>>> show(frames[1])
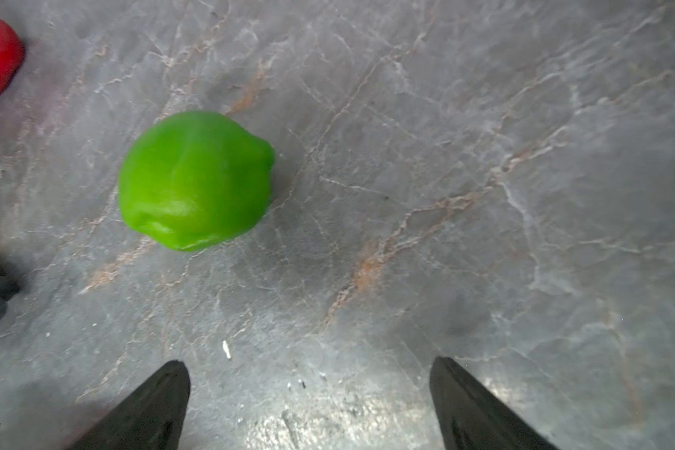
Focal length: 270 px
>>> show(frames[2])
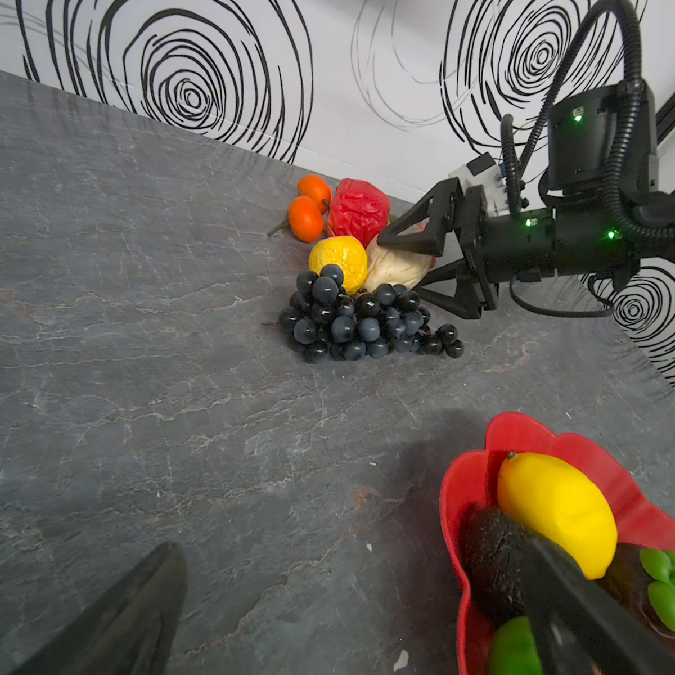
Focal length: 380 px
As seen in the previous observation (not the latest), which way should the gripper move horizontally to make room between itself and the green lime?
Right

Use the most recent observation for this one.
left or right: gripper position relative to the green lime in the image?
Left

